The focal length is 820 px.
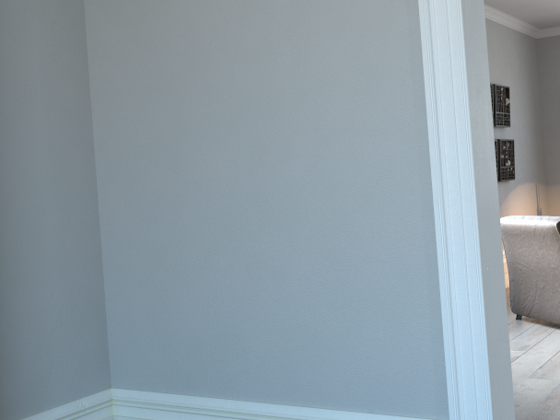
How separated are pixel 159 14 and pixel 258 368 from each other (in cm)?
144

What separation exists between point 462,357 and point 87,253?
5.33 ft

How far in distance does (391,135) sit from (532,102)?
7.03 metres

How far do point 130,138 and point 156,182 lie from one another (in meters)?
0.23

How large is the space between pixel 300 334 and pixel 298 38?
1068mm

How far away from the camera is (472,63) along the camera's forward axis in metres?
2.62

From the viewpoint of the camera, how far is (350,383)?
288cm

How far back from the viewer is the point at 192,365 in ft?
10.7

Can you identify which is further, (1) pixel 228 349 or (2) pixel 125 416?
(2) pixel 125 416

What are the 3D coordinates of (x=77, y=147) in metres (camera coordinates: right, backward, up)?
(-0.84, -3.40, 0.26)

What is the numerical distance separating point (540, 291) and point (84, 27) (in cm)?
391

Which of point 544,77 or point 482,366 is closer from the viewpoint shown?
point 482,366

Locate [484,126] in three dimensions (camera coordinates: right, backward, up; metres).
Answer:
(0.67, -2.67, 0.27)

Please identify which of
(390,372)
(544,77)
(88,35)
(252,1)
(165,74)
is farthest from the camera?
(544,77)

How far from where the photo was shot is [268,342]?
10.0 ft

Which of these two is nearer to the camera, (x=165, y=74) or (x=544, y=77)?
(x=165, y=74)

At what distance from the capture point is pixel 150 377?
3383mm

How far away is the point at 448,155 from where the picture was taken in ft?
8.55

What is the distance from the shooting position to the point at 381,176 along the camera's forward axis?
2759 mm

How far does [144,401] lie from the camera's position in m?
3.38

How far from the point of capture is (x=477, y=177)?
8.52 feet

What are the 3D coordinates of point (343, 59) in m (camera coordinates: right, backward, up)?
(0.22, -2.81, 0.52)

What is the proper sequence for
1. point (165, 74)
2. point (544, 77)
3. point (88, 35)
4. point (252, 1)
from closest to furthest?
point (252, 1)
point (165, 74)
point (88, 35)
point (544, 77)
